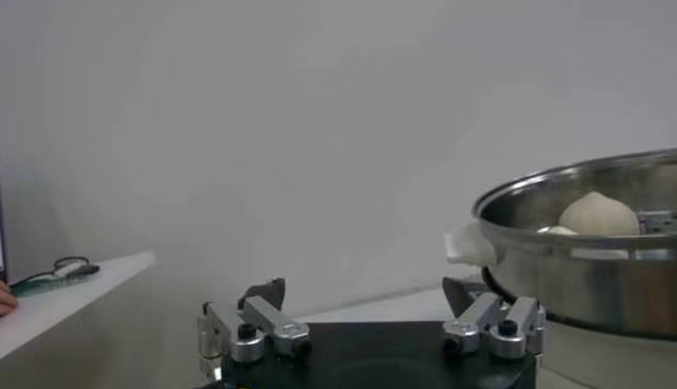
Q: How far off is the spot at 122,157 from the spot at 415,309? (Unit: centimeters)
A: about 63.3 centimeters
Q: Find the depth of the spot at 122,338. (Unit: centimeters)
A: about 83.9 centimeters
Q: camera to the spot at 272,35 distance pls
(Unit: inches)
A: about 28.4 inches
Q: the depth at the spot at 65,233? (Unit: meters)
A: about 0.812 meters
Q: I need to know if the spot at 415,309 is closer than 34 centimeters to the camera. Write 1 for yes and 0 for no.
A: 0
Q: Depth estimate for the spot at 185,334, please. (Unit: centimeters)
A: about 82.8 centimeters
